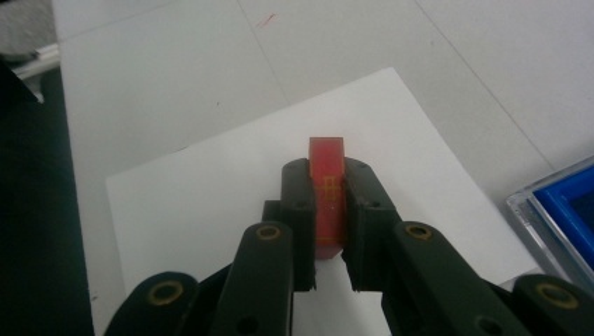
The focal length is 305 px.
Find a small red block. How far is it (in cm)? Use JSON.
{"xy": [327, 184], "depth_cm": 9.5}
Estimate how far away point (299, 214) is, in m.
0.078
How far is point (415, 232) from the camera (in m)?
0.072
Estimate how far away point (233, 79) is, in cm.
15.8
